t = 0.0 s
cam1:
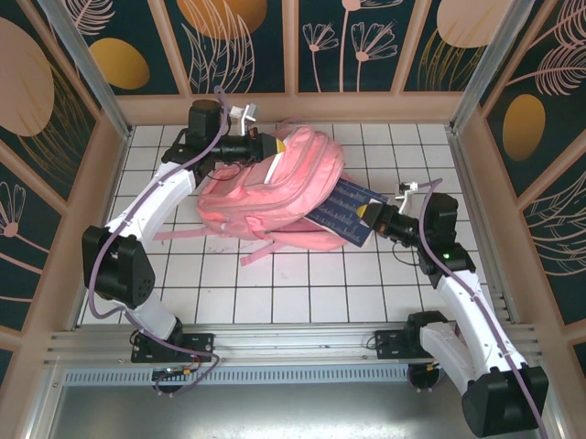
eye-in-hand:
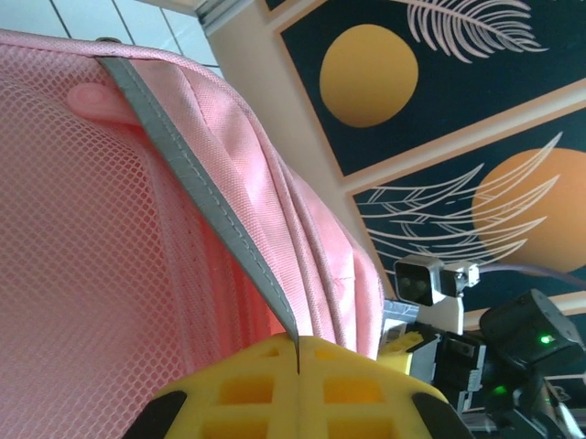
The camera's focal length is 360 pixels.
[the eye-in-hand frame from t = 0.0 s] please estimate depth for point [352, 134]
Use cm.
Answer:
71.0cm
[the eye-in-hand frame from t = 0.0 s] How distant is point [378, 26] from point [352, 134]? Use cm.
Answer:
19.3cm
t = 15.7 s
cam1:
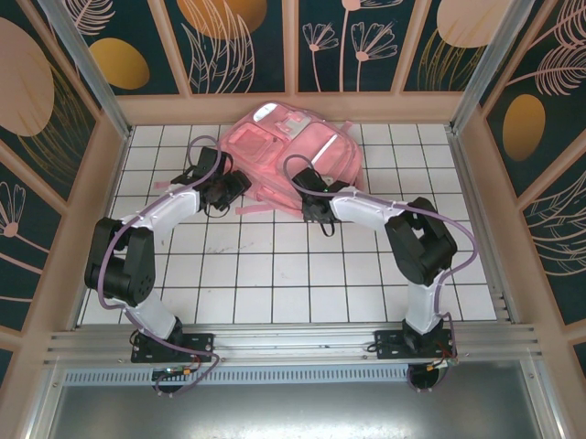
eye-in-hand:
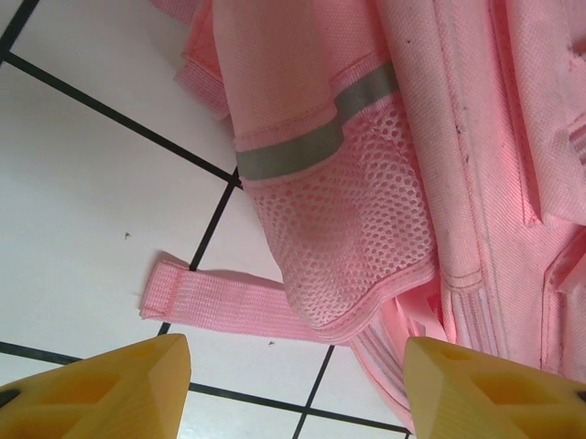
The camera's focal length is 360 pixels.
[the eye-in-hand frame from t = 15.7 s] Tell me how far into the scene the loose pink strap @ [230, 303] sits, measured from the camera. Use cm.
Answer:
18.4cm
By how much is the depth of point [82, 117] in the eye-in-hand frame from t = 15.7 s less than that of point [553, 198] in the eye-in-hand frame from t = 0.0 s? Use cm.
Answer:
46.3cm
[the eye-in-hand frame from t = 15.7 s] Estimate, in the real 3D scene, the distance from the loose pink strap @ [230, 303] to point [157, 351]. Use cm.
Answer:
10.5cm
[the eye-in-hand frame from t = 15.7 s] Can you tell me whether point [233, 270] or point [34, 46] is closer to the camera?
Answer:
Point [34, 46]
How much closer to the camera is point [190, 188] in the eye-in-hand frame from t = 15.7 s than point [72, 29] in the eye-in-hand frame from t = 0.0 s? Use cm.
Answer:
26.1cm
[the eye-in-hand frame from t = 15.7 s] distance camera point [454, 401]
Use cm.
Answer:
6.7cm
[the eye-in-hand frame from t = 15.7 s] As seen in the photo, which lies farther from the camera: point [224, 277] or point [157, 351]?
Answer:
Point [224, 277]
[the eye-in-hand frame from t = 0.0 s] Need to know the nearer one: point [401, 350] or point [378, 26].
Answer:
Point [401, 350]
